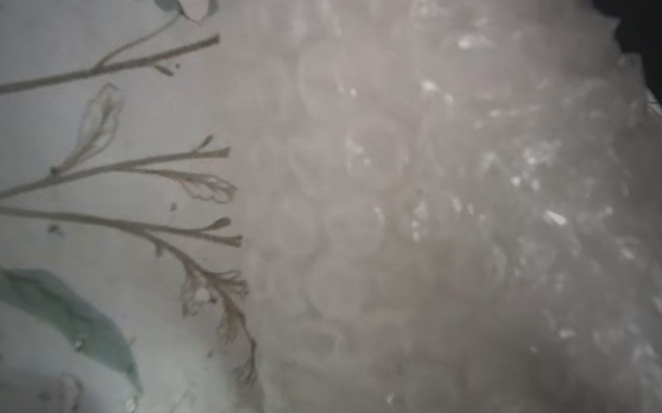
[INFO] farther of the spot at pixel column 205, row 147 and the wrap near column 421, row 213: spot at pixel column 205, row 147
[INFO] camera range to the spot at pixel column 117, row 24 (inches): 3.8
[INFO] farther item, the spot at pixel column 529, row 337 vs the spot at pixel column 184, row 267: spot at pixel column 184, row 267
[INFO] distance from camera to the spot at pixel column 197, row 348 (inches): 4.3
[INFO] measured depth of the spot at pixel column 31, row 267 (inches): 3.8
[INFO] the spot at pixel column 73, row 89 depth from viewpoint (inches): 3.8
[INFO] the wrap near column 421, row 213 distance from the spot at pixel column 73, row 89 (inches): 2.4
